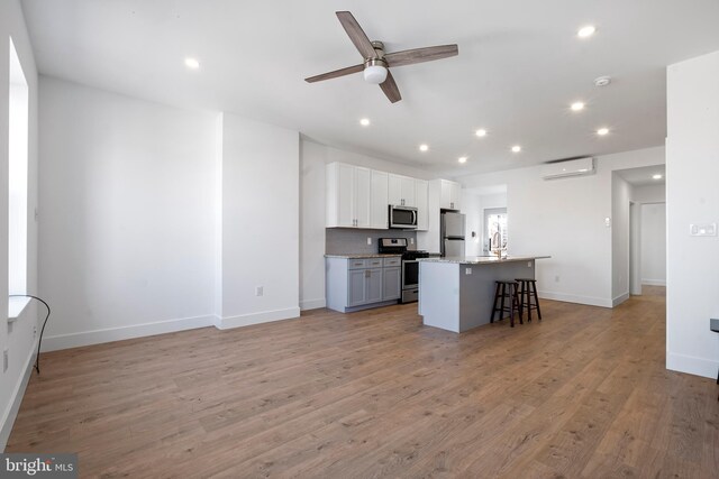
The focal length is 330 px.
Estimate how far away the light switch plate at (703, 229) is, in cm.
275.1
